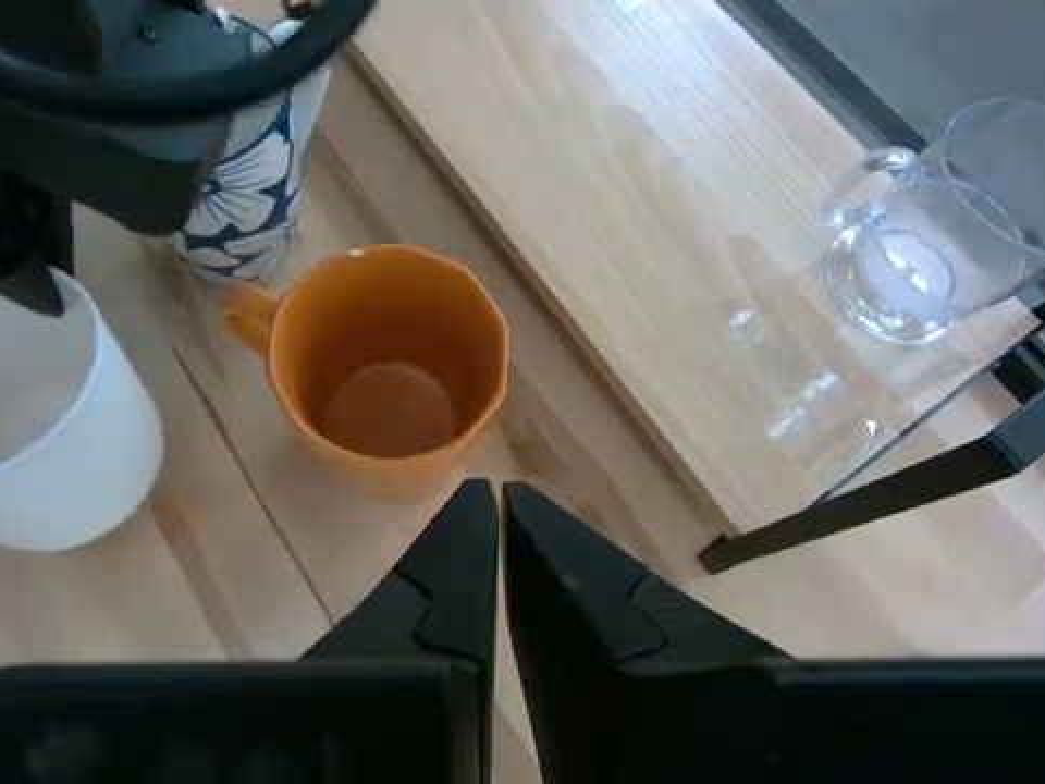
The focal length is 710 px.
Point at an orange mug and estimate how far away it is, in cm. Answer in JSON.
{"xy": [379, 340], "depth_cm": 32.8}
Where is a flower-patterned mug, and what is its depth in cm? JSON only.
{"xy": [229, 242], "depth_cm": 32.0}
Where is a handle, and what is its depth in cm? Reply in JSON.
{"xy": [249, 308], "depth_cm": 27.4}
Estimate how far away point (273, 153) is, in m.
0.288
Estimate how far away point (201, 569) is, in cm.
31.5
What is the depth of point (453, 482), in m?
0.337
